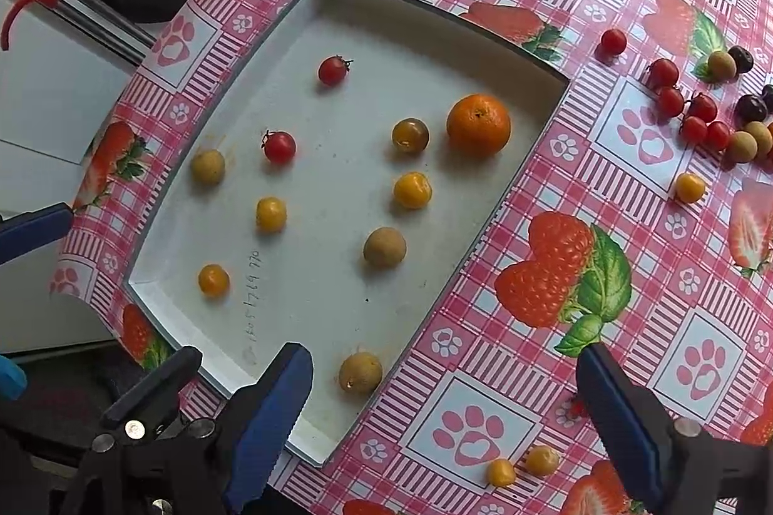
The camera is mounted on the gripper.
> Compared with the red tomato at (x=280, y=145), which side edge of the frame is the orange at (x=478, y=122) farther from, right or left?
left
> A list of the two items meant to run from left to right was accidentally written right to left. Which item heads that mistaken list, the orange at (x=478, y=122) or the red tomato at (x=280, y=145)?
the orange
